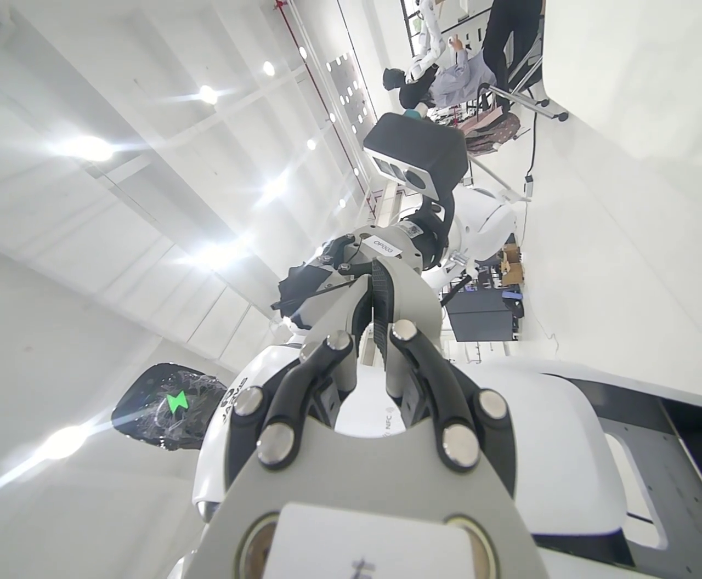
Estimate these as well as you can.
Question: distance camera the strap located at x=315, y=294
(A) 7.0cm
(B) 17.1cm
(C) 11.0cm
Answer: (B) 17.1cm

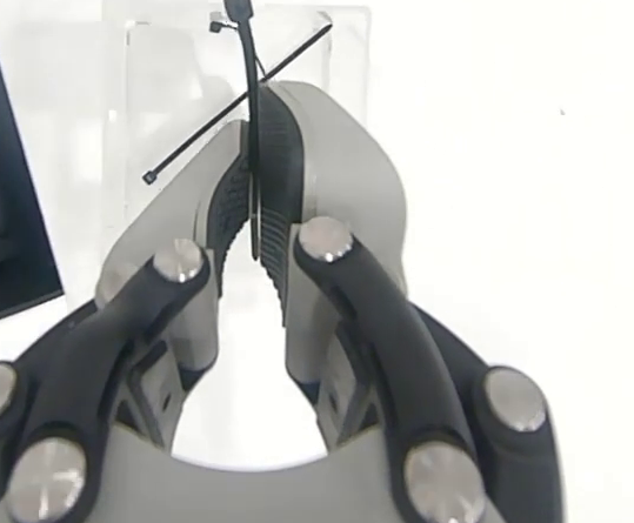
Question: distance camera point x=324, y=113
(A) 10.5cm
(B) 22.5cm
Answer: (A) 10.5cm

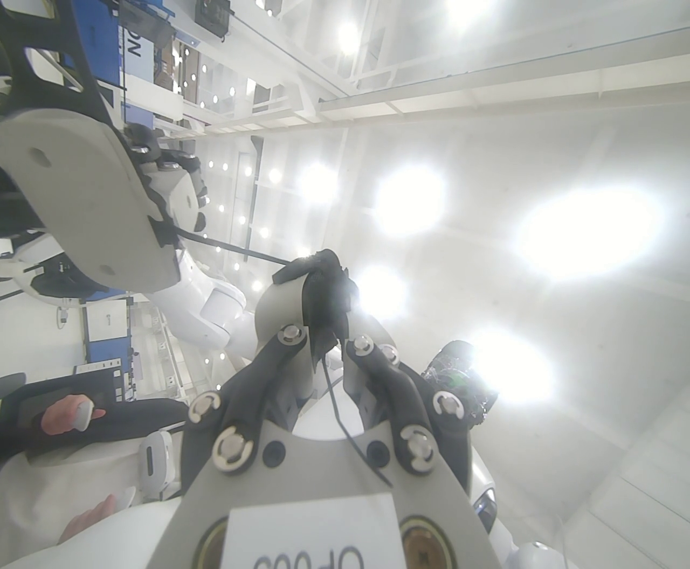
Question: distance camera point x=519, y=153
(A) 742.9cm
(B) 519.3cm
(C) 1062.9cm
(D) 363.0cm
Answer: (D) 363.0cm

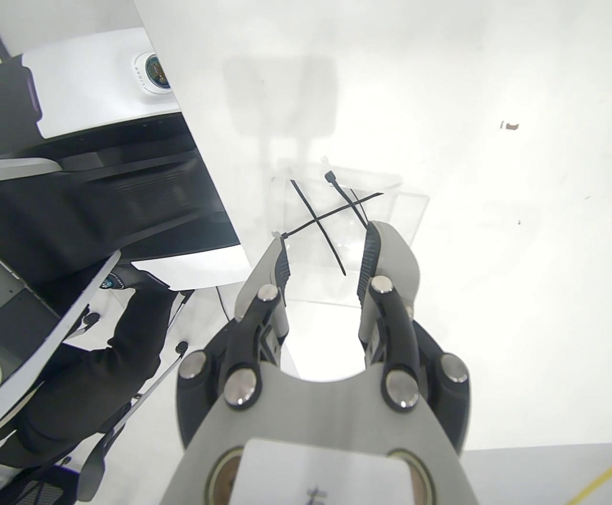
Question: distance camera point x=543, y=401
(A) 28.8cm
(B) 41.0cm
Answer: (A) 28.8cm

